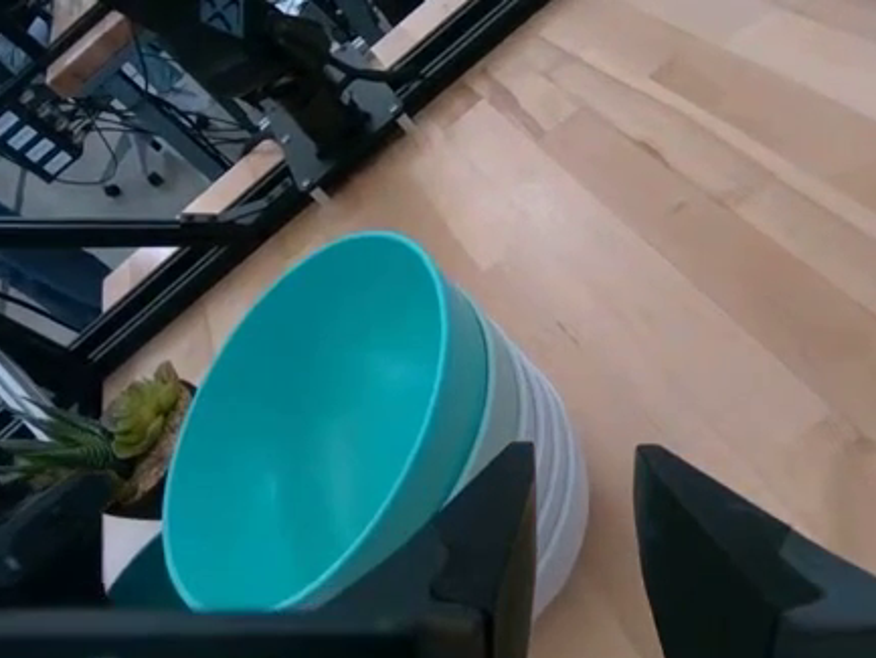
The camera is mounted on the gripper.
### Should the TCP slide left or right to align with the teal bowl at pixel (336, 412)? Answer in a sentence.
To bring the tool in line with the teal bowl at pixel (336, 412), nudge it left.

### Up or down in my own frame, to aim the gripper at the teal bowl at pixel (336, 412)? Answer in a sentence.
To aim directly at the teal bowl at pixel (336, 412), the end effector must shift, in its own frame, down.

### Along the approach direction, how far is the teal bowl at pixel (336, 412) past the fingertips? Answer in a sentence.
The approach-axis offset between the TCP and the teal bowl at pixel (336, 412) is 16.8 cm.

